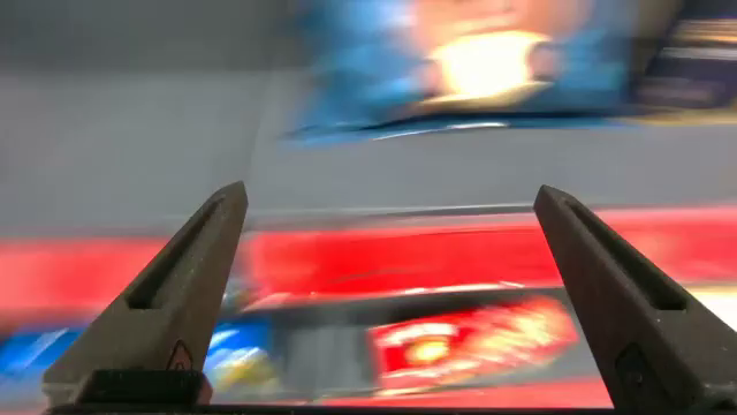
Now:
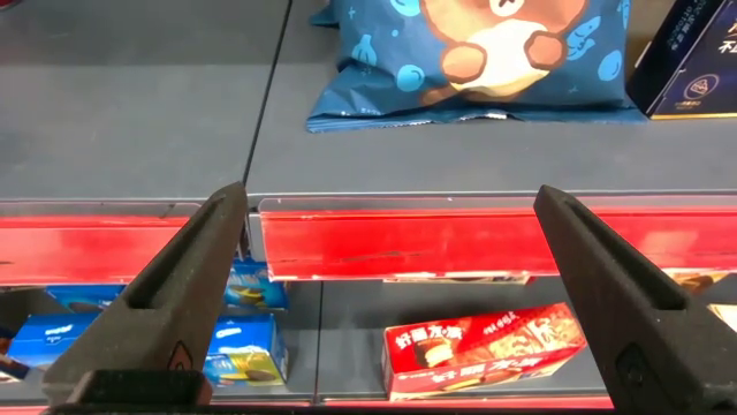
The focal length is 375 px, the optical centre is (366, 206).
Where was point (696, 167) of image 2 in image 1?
[694, 177]
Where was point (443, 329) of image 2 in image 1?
[437, 326]
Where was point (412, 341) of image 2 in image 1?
[406, 339]
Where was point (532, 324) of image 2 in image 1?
[527, 320]
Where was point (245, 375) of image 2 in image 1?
[242, 376]
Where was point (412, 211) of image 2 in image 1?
[410, 228]
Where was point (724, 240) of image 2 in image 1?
[722, 250]
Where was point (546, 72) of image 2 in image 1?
[545, 81]
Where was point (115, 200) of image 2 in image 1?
[102, 220]
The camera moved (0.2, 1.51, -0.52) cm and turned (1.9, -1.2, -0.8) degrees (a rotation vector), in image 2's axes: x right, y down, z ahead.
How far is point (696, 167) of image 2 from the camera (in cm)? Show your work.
In image 1: (694, 177)
Lens distortion: small
With the camera's turn undone = (694, 177) rotated by (-1.9, 1.2, 0.8) degrees = (708, 194)
Shift in y = 194 − 167 = 27 px
Pixels from centre = 194 − 206 = -12 px
Depth = (focal length × move down − pixels from centre × move ahead) / shift = (375 × 1.51 − (-12) × (-0.52)) / 27 = (566.25 − 6.24) / 27 = 560.01 / 27 = 20.7 cm
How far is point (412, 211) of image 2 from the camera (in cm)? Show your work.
In image 1: (410, 228)
Lens distortion: small
With the camera's turn undone = (410, 228) rotated by (-1.9, 1.2, 0.8) degrees = (418, 241)
Shift in y = 241 − 211 = 30 px
Pixels from centre = 241 − 206 = 35 px
Depth = (focal length × move down − pixels from centre × move ahead) / shift = (375 × 1.51 − 35 × (-0.52)) / 30 = (566.25 − (-18.2)) / 30 = 584.45 / 30 = 19.5 cm
